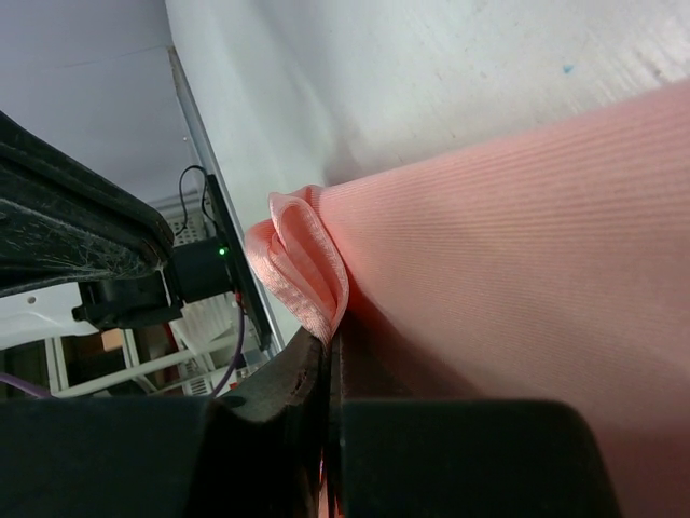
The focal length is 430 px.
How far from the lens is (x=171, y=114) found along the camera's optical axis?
625mm

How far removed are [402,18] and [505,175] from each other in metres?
0.039

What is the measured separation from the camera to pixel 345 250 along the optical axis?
0.386ft

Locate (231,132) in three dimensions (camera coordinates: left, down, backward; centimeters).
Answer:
(8.2, -9.2, -30.0)

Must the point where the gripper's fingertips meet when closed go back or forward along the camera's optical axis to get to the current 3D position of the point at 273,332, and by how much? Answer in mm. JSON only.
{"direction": "forward", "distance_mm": 250}

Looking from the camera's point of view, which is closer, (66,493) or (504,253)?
(66,493)

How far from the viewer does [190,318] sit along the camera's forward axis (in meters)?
0.841

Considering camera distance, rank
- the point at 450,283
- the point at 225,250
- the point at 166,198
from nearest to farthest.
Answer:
1. the point at 450,283
2. the point at 225,250
3. the point at 166,198

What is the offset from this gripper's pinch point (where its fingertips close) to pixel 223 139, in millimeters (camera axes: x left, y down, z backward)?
(95, -118, -196)

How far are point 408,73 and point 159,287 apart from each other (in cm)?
37.9

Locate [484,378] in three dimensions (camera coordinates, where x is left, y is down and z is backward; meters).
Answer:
(-0.027, 0.023, -0.084)

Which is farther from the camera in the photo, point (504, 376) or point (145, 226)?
point (145, 226)

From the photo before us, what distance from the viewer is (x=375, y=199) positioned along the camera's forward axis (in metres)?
0.095

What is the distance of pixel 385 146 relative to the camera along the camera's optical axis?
99mm

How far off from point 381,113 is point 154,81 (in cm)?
58.1

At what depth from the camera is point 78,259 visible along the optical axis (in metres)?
0.111

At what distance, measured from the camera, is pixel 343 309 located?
121 mm

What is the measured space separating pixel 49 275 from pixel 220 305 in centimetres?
79.8

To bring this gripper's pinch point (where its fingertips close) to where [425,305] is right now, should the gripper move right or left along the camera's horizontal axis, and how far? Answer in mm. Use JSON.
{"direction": "right", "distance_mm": 22}

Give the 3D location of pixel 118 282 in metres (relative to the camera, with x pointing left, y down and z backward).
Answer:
(0.208, 0.018, -0.385)

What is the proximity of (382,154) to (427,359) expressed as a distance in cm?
5.0

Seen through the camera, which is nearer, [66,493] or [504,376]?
[66,493]

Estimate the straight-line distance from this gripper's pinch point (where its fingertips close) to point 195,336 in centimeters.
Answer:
83.0

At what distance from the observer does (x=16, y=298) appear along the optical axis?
1.179ft

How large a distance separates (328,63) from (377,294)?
64 millimetres

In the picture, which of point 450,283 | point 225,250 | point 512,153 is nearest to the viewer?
point 512,153

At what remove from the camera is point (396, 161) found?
0.316ft
